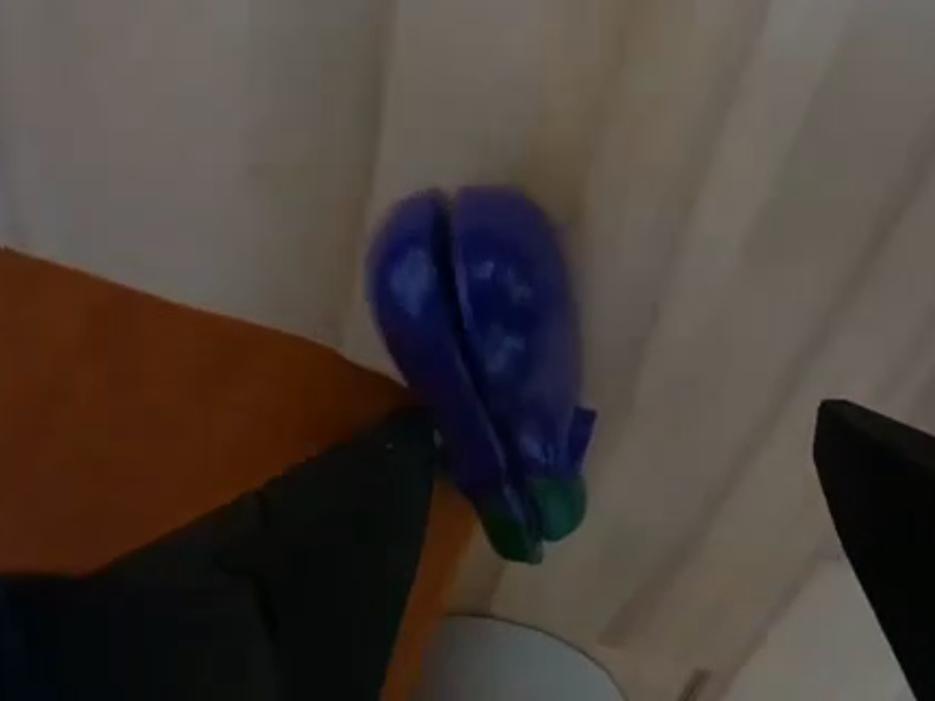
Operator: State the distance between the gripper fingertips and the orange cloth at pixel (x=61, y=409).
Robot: 8.0 cm
